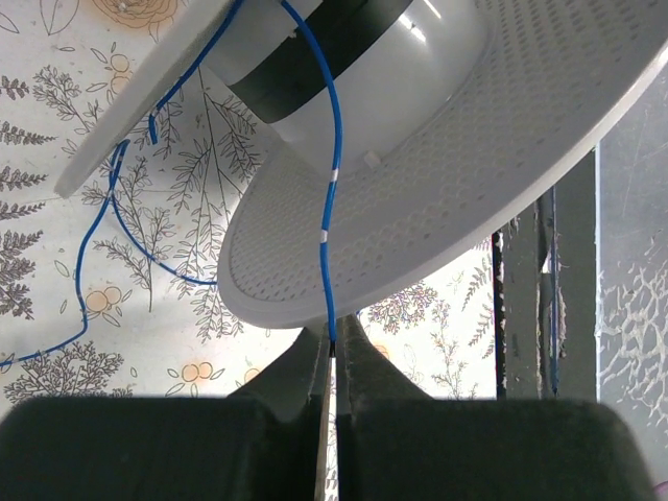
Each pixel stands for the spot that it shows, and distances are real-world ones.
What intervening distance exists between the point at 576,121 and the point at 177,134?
195mm

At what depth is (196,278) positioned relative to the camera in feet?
0.794

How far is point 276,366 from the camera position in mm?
93

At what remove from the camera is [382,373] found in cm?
8.8

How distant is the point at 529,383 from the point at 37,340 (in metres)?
0.356

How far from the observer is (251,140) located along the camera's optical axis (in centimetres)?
25.0

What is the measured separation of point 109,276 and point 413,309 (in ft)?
0.631

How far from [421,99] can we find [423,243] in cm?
5.1

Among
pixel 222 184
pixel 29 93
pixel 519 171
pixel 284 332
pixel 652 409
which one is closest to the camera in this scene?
pixel 519 171

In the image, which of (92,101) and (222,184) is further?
(222,184)

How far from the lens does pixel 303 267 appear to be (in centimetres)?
13.6

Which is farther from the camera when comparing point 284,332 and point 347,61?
point 284,332

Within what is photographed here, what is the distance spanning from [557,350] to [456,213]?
345 millimetres

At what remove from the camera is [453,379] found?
0.336m

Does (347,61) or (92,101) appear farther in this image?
(92,101)

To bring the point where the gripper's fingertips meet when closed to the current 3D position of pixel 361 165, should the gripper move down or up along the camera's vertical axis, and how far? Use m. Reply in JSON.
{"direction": "up", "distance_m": 0.047}

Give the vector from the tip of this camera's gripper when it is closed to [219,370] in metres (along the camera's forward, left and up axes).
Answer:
(0.102, 0.064, -0.047)

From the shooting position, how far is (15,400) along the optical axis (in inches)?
8.17

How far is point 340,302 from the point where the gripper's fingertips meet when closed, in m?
0.038

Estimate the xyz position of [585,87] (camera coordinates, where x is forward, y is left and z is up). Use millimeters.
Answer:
(95, -54, 35)

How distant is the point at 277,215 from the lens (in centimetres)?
17.3

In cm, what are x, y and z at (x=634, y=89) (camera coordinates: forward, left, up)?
(8.5, -5.8, 3.1)

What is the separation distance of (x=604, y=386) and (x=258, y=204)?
16.03 inches

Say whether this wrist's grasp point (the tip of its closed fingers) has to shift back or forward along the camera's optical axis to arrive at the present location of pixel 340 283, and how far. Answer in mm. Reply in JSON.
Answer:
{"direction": "back", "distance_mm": 32}

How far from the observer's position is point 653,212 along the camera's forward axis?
44.5 centimetres

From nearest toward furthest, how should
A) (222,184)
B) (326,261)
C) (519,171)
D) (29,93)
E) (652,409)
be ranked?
(519,171) < (326,261) < (29,93) < (222,184) < (652,409)

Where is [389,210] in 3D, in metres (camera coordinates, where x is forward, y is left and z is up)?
(0.120, -0.015, 0.011)
